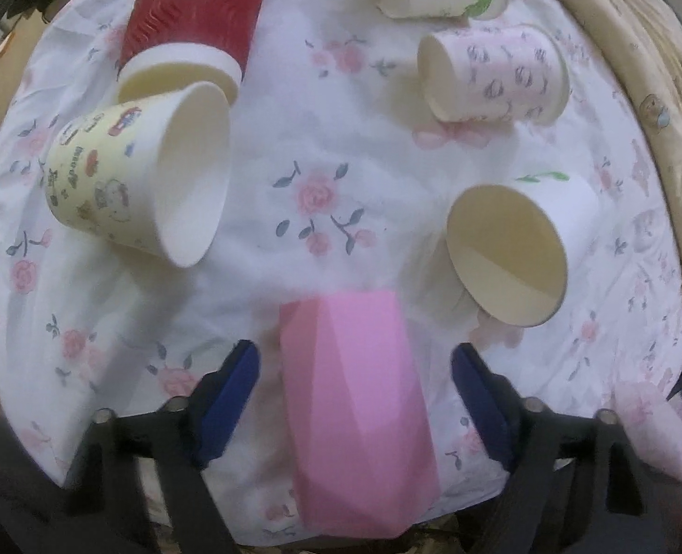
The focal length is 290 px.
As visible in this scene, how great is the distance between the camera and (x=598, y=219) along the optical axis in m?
0.112

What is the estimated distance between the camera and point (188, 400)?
7.4cm

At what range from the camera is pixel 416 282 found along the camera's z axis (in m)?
0.144

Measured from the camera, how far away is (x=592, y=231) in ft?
0.345

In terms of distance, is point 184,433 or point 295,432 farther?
point 295,432

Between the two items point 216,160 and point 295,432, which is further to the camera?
point 216,160

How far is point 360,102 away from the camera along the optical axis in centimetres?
13.6

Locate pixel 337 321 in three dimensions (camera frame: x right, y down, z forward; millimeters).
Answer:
(-1, 14, 94)

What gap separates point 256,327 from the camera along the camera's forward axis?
13.0 centimetres

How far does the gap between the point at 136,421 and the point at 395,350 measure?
90 millimetres

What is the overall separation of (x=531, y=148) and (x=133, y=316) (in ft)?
0.857

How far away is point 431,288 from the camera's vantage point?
0.145 meters

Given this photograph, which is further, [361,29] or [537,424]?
[361,29]

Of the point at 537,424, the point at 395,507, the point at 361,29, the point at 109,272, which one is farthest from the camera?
the point at 361,29

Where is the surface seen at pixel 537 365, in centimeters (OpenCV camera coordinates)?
(12.7, 5.9, 15.1)

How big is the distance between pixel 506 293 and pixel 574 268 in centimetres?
3.9

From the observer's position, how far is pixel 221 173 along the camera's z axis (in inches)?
4.71

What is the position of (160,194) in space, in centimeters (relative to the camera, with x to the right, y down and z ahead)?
(-5.9, -2.6, 7.7)

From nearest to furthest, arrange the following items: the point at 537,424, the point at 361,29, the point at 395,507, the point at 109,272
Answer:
the point at 537,424 → the point at 395,507 → the point at 109,272 → the point at 361,29

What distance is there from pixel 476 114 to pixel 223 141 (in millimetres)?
126

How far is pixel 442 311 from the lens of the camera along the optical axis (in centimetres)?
14.5

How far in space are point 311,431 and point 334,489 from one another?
0.024 m

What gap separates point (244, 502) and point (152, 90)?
19.7cm
